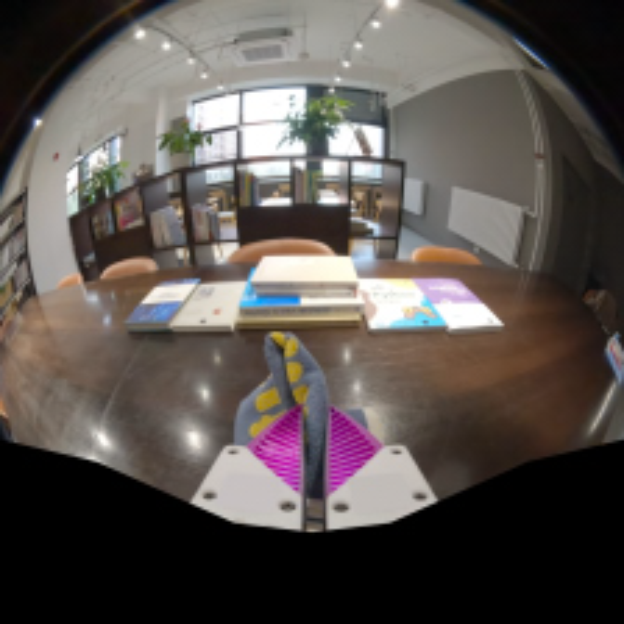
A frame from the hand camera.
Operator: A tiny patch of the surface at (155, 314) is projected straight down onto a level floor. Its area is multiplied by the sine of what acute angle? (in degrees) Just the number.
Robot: 89
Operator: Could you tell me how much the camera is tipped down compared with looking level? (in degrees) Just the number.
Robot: 33
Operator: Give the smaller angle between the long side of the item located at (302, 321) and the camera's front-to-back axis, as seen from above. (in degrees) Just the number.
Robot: 87
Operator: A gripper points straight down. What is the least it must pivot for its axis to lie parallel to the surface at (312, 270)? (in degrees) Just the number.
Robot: 88
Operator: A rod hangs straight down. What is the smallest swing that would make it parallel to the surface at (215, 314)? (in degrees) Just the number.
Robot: 90
